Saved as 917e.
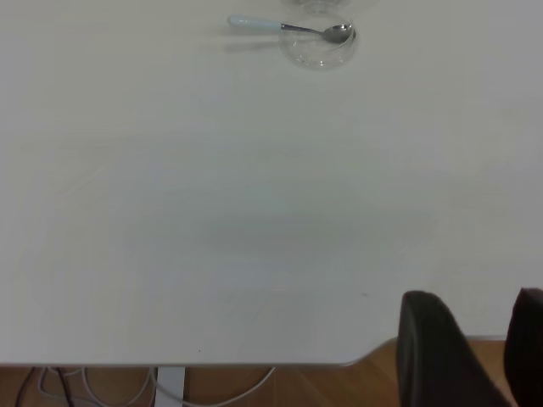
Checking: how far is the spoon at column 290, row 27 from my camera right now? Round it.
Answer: 0.6m.
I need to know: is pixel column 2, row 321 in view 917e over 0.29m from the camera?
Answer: Yes.
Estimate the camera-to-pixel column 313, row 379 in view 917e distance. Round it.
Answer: 1.4m.
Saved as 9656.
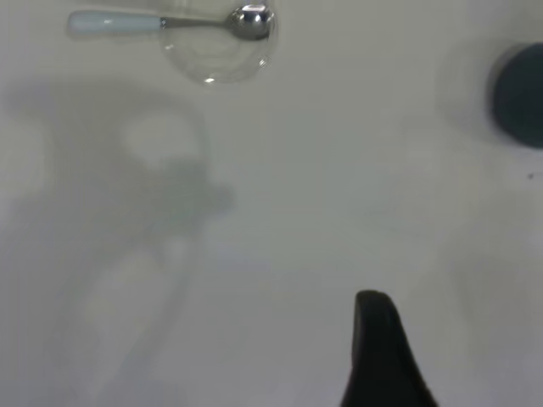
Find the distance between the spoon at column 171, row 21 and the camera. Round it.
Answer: 0.4m.
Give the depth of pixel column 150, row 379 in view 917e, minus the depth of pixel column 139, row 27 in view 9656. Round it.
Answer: 1.0m.
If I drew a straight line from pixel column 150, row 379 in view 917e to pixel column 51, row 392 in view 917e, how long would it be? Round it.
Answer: 0.3m.
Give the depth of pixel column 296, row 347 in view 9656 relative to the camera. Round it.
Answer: 0.5m.
